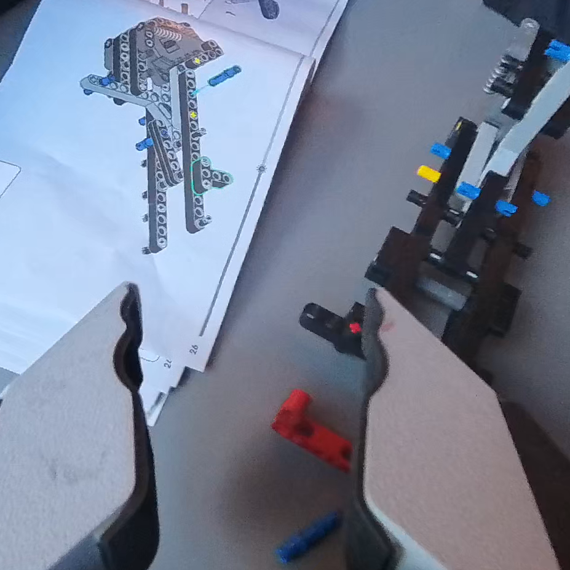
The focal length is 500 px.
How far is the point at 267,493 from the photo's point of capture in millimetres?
159

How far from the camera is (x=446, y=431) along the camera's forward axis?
0.276 ft

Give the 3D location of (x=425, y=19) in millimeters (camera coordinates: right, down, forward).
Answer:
(88, -169, 351)

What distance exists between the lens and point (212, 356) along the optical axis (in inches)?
7.18

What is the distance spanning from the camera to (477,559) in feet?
0.207

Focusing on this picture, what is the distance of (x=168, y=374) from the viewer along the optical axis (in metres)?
0.173

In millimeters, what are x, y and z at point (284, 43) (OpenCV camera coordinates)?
(-3, -133, 296)

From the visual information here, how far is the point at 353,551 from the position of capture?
7.3 cm

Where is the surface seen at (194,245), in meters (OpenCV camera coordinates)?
(-0.038, -0.014, 0.203)

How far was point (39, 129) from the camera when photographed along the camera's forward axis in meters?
0.218

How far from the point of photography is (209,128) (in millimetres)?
221

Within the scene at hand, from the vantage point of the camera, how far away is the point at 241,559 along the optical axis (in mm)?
146
